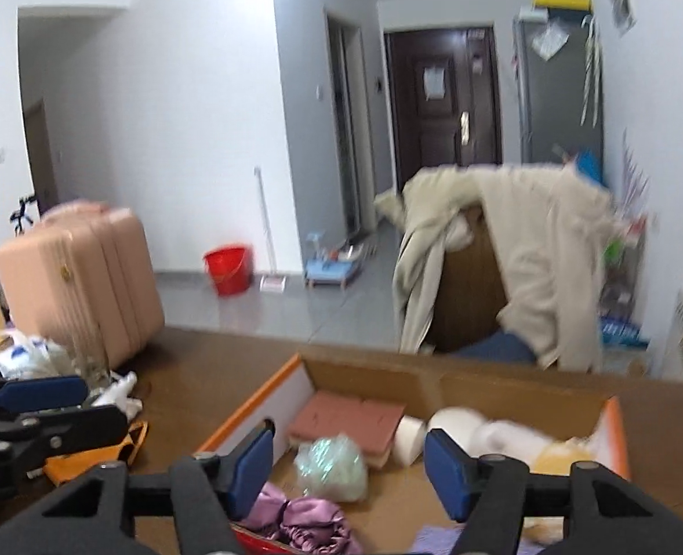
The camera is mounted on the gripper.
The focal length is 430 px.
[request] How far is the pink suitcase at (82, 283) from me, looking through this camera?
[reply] I'd estimate 20.3in.
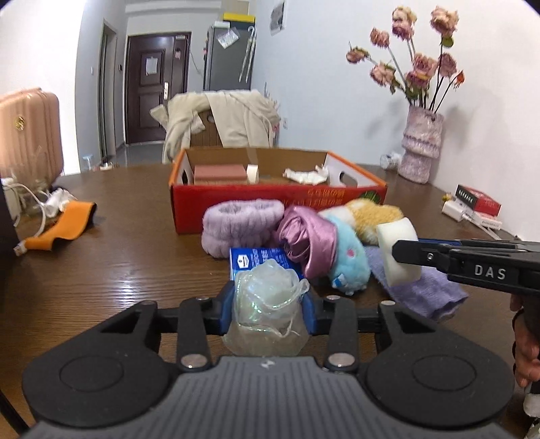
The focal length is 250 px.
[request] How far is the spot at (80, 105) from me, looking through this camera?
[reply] I'd estimate 73.1in.
